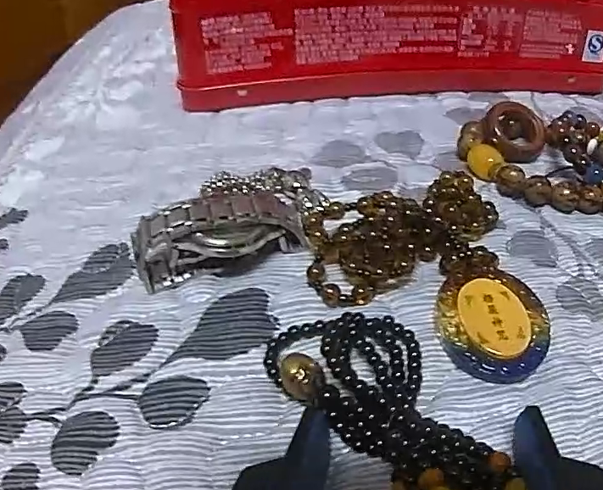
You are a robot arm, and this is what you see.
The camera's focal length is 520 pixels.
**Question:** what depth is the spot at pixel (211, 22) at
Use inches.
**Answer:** 8.8 inches

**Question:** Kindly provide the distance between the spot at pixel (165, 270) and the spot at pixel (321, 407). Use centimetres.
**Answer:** 7.0 centimetres

